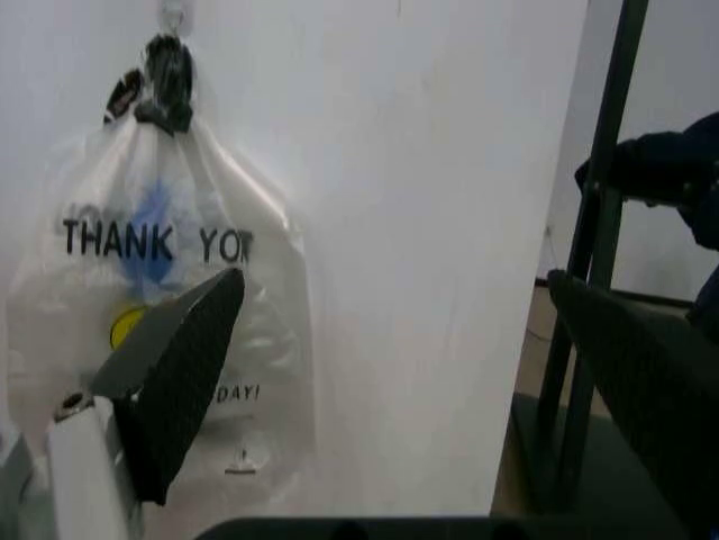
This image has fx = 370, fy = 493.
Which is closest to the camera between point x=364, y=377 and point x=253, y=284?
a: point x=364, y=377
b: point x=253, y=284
b: point x=253, y=284

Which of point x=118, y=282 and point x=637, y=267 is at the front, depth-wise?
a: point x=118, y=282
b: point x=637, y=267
a: point x=118, y=282

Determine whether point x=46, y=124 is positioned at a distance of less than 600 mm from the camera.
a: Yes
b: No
a: Yes

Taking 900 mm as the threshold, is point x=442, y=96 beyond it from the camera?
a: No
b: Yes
a: No

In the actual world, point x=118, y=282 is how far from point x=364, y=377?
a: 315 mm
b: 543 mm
a: 315 mm

